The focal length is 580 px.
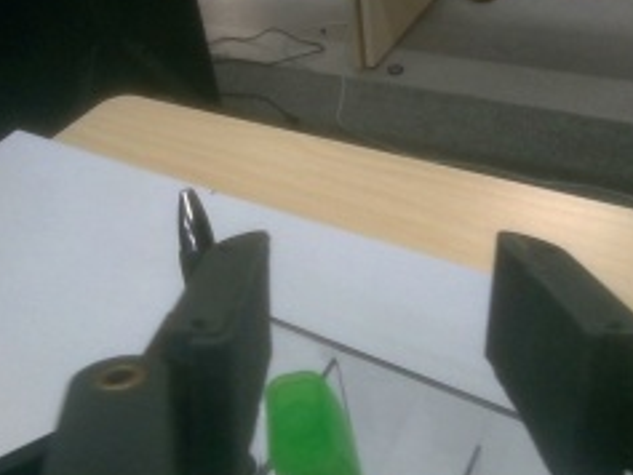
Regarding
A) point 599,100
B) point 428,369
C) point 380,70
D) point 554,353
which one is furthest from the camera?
point 380,70

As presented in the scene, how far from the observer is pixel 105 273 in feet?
1.094

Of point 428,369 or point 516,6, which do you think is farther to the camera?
point 516,6

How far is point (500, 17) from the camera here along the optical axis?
1.958 m

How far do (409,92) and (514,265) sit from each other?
5.517 ft

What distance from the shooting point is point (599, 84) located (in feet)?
5.265

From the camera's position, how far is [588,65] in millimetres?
1686

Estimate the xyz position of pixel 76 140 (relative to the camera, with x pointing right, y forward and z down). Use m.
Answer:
(-0.196, 0.478, -0.080)

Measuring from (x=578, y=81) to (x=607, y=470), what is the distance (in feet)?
5.837

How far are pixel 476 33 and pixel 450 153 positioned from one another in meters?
0.532

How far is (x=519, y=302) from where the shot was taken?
8.8 centimetres

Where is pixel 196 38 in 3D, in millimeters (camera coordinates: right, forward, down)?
(-275, 1340, -458)

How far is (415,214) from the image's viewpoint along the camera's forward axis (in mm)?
366

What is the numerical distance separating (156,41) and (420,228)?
3.407ft

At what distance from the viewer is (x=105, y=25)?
43.22 inches

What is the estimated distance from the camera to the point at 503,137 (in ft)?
5.163

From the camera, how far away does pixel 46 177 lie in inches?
16.02

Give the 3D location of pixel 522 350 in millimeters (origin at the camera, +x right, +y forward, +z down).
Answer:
(31, 87, 17)

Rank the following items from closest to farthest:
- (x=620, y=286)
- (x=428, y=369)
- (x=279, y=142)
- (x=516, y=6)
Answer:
(x=428, y=369) → (x=620, y=286) → (x=279, y=142) → (x=516, y=6)

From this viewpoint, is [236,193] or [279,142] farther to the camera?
[279,142]

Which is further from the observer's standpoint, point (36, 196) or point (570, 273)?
point (36, 196)

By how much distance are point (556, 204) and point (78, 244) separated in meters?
0.293

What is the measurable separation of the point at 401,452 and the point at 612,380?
7.12 inches
